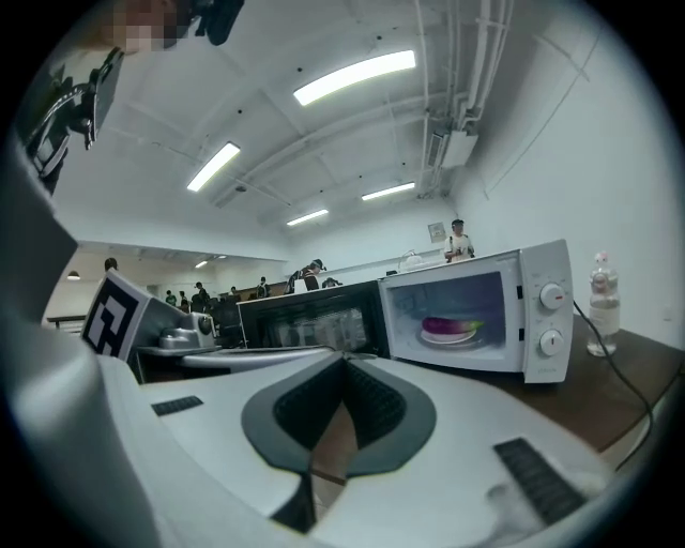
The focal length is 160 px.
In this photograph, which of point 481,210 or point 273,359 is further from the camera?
point 481,210

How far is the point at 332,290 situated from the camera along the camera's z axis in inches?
14.65

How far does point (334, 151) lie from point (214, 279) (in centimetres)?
472.9

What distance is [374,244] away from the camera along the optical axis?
14.550 ft

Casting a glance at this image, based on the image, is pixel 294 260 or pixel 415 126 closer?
pixel 415 126

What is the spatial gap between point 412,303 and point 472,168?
11.563 ft

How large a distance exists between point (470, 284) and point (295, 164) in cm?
342.1

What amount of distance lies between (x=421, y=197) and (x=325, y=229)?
2.954 meters

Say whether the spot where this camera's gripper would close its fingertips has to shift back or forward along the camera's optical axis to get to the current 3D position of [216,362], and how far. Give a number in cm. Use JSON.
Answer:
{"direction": "back", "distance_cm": 2.9}

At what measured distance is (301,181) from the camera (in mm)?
3322

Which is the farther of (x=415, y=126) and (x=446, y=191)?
(x=446, y=191)

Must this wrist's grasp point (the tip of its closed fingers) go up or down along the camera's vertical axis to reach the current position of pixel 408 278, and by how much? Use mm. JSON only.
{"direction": "up", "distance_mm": 33}

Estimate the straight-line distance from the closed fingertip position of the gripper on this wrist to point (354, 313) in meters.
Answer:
0.308

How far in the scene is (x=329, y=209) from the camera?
15.417 ft

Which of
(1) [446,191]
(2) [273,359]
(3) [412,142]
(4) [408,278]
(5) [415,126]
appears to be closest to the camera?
(2) [273,359]

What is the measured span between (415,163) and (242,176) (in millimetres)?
3756

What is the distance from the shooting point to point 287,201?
397.0cm

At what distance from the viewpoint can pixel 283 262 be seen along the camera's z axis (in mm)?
5279

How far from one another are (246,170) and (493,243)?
498.5 cm

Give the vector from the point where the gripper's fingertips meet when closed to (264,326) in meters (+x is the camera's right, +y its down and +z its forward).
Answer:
(-0.151, 0.060, 0.187)

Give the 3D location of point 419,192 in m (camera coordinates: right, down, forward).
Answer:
(1.999, -2.101, 3.854)

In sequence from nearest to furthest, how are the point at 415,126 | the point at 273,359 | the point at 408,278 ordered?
1. the point at 273,359
2. the point at 408,278
3. the point at 415,126

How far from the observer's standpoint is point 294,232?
5.194 m

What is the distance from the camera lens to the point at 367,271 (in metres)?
4.456

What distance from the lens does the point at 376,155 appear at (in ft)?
9.317

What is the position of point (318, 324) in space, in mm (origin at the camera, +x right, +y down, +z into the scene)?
(-59, 124, 356)

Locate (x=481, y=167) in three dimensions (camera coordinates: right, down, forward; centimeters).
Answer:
(241.8, -182.4, 204.7)
